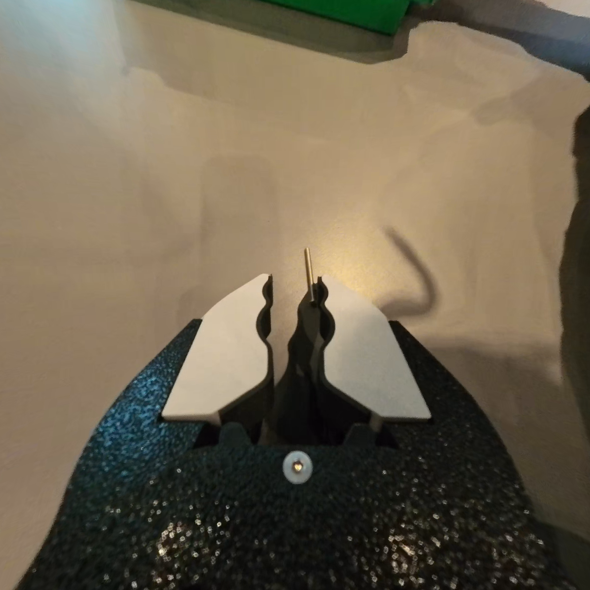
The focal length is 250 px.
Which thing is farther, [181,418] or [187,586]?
[181,418]

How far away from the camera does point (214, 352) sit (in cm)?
8.0

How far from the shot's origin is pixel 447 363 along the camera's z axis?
0.144 m

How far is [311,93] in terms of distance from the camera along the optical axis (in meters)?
0.195

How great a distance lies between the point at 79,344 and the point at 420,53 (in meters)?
0.341

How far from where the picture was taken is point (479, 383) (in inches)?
5.60

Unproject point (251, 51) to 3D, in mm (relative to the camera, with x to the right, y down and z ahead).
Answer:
(-36, -199, 202)

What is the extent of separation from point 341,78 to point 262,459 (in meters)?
0.263

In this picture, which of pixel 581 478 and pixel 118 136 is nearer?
pixel 581 478

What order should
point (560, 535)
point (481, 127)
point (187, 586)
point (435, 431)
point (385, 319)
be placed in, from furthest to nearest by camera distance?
point (481, 127) → point (560, 535) → point (385, 319) → point (435, 431) → point (187, 586)

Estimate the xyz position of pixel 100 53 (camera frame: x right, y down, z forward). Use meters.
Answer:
(-0.146, -0.181, 0.186)

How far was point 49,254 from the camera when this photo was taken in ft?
0.462

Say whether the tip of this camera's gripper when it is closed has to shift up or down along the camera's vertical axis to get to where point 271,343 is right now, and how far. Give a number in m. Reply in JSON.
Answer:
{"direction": "down", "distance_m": 0.036}

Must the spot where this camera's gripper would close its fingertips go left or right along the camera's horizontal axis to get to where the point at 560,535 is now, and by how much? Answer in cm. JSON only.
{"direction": "right", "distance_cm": 13.2}

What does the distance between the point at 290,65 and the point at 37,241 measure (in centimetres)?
22.0

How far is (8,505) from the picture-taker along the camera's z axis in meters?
0.108

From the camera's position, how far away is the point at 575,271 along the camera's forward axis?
16.9 centimetres

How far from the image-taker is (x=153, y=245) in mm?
148

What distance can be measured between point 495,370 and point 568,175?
0.175m

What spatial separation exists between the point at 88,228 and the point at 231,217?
0.084 m

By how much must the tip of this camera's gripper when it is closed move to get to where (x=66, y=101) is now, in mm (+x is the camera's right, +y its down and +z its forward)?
(-158, -125, 27)

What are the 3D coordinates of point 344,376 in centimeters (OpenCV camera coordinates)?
(1.5, 2.4, 7.3)

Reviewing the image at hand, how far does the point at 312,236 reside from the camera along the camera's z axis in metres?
0.160

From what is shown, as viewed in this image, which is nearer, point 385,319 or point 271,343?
point 385,319

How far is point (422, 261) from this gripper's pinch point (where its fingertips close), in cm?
8.5

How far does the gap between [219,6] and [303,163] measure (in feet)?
0.572

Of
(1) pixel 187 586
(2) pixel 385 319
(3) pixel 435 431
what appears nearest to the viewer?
(1) pixel 187 586
